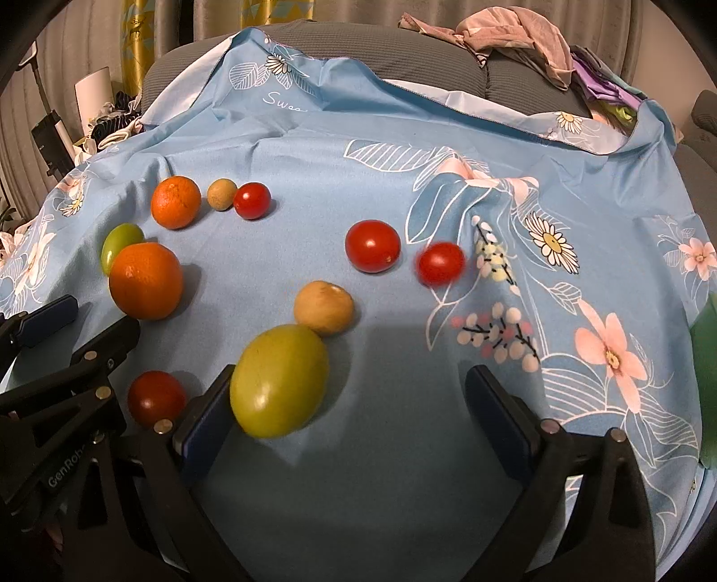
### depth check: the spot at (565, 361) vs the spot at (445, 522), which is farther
That would be the spot at (565, 361).

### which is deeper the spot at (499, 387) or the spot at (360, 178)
The spot at (360, 178), by depth.

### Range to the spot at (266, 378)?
Close to 83mm.

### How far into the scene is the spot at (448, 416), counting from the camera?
About 108mm.

